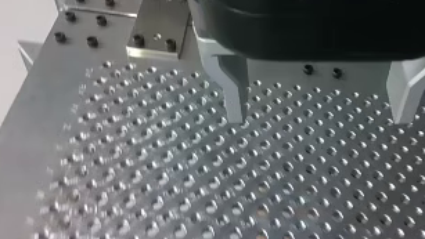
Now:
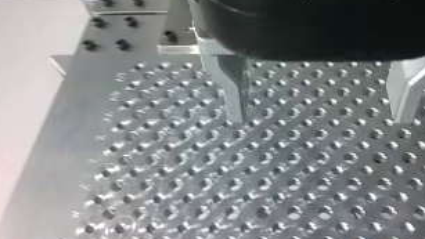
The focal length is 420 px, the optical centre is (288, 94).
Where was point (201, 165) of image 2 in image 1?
[159, 161]
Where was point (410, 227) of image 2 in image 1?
[329, 227]
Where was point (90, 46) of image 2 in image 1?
[61, 38]
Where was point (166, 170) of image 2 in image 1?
[127, 162]
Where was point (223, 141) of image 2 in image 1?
[182, 142]
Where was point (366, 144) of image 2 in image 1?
[302, 157]
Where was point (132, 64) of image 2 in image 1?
[100, 61]
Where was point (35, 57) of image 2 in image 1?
out of view
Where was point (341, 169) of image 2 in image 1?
[279, 175]
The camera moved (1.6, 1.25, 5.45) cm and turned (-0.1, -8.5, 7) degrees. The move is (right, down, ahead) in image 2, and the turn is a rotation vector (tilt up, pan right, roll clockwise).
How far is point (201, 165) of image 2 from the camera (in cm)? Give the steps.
Same point in image 1: (159, 161)
Lens distortion: small
Without the rotation = (159, 161) rotated by (0.1, 8.5, -7) degrees = (233, 169)
Disparity in x = 233 - 201 = 32 px
Pixels from centre = 233 - 288 = -55 px
Depth = (focal length × move right - pixels from centre × move ahead) / disparity = (420 × 1.6 - (-55) × 5.45) / 32 = (672 - (-299.75)) / 32 = 971.75 / 32 = 30.4 cm
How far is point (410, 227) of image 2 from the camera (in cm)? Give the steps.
Same point in image 1: (329, 227)
Lens distortion: small
Without the rotation = (329, 227) rotated by (0.1, 8.5, -7) degrees = (410, 220)
Disparity in y = 220 - 227 = -7 px, too small to triangulate
Estimated depth ≈ 26.4 cm
